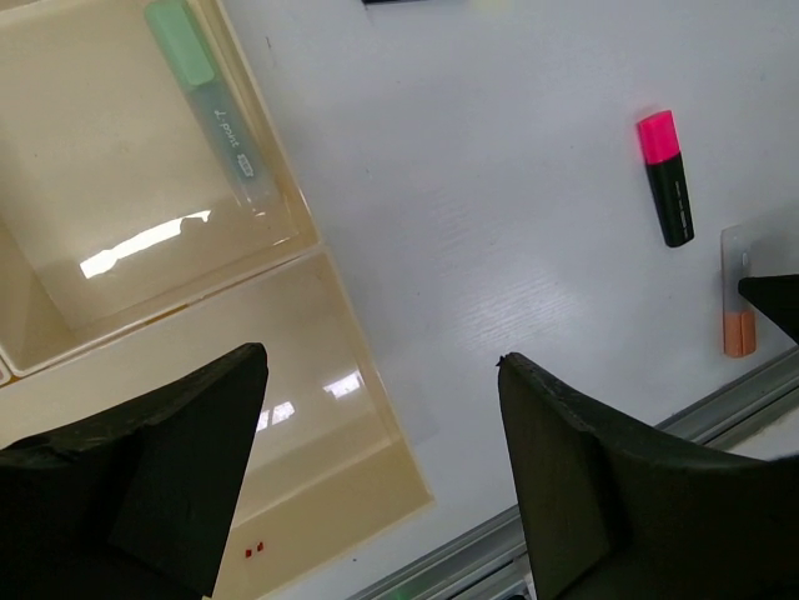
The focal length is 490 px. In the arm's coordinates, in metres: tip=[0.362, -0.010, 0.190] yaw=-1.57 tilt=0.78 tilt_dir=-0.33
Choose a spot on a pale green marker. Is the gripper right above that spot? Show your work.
Pale green marker: pixel (206, 94)
Where the gripper would land: (308, 290)
Gap right in the image ≈ -0.055 m
Gap up in the image ≈ 0.110 m
Image right, in the arm's axes = (cos(yaw), sin(yaw)) = (cos(-1.57), sin(-1.57)) = (0.001, -1.000)
Image up, in the arm's axes = (-sin(yaw), cos(yaw)) = (1.000, 0.001)
Move = gap right × image right + gap up × image up = -0.055 × (0.001, -1.000) + 0.110 × (1.000, 0.001) = (0.110, 0.055) m
Goal = tip + move = (0.362, -0.010) + (0.110, 0.055) = (0.472, 0.045) m
Distance to move = √(0.110² + 0.055²) = 0.123 m
Lined up (within 0.02 m)? 0.123 ≥ 0.02, so no
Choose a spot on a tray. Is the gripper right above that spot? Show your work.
Tray: pixel (318, 250)
Where the gripper would land: (308, 290)
Gap right in the image ≈ -0.002 m
Gap up in the image ≈ 0.028 m
Image right, in the arm's axes = (cos(yaw), sin(yaw)) = (cos(-1.57), sin(-1.57)) = (0.001, -1.000)
Image up, in the arm's axes = (-sin(yaw), cos(yaw)) = (1.000, 0.001)
Move = gap right × image right + gap up × image up = -0.002 × (0.001, -1.000) + 0.028 × (1.000, 0.001) = (0.028, 0.002) m
Goal = tip + move = (0.362, -0.010) + (0.028, 0.002) = (0.390, -0.008) m
Distance to move = √(0.028² + 0.002²) = 0.028 m
Lined up (within 0.02 m)? 0.028 ≥ 0.02, so no
